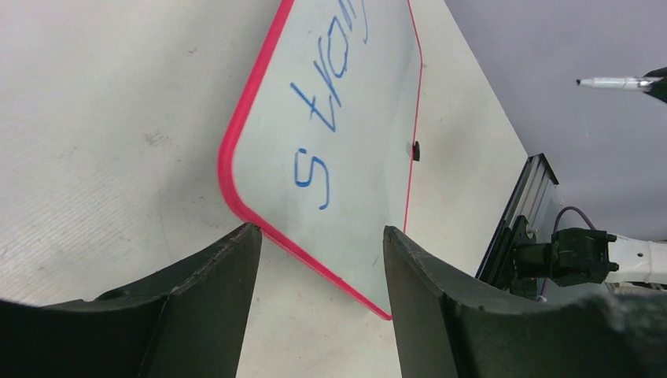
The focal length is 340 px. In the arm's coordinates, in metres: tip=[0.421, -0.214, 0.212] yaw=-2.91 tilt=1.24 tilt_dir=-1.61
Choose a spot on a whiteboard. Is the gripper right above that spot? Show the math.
Whiteboard: pixel (315, 149)
Where the gripper would land: (273, 241)
Error right in the image ≈ 0.032 m
Error up in the image ≈ 0.064 m
Image right, in the arm's axes = (cos(yaw), sin(yaw)) = (cos(-2.91), sin(-2.91)) = (-0.973, -0.230)
Image up, in the arm's axes = (-sin(yaw), cos(yaw)) = (0.230, -0.973)
Move = error right × image right + error up × image up = 0.032 × (-0.973, -0.230) + 0.064 × (0.230, -0.973) = (-0.016, -0.070) m
New position = tip + move = (0.421, -0.214) + (-0.016, -0.070) = (0.405, -0.284) m
Length of the move = √((-0.016)² + (-0.070)²) = 0.072 m
Lined up (within 0.02 m)? 0.072 ≥ 0.02, so no
